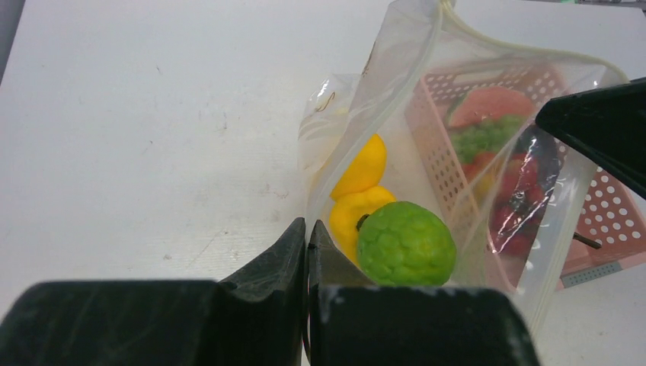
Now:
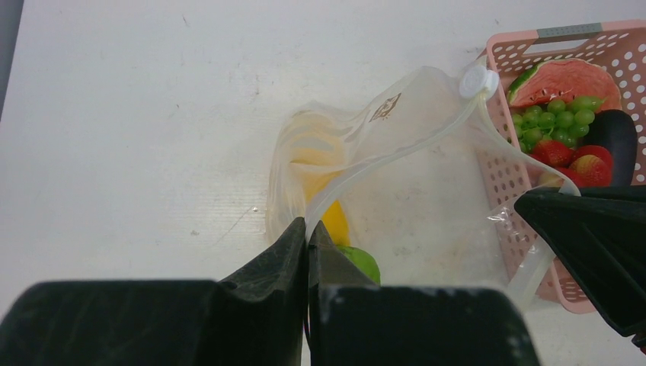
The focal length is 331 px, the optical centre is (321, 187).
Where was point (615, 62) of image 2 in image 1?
[530, 88]
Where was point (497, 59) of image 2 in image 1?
[432, 88]
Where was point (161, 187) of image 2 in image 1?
[135, 216]
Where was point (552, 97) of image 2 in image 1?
[483, 117]
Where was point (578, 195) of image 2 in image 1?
moved
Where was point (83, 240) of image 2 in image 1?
[54, 272]
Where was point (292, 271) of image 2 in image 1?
on the gripper
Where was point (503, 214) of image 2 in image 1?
[453, 218]
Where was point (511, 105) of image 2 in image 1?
[450, 126]
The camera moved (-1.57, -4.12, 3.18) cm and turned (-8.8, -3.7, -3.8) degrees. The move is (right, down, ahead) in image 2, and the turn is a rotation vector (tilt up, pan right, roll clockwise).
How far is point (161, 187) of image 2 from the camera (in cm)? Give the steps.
Match in image 1: (135, 216)
Lens distortion: small
With the camera's turn undone = (135, 216) rotated by (8.8, 3.7, 3.8) degrees = (162, 154)
Parallax in y = 154 − 187 = -33 px
Pixels from centre = 154 − 187 = -33 px
Depth = (focal length × move down − pixels from centre × move ahead) ÷ parallax = (331 × (-4.12) − (-33) × 3.18) ÷ (-33) = (-1363.72 − (-104.94)) ÷ (-33) = -1258.78 ÷ (-33) = 38.1 cm
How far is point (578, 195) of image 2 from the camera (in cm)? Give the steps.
Match in image 1: it moved, so can't triangulate
Depth by eye ≈ 17.2 cm
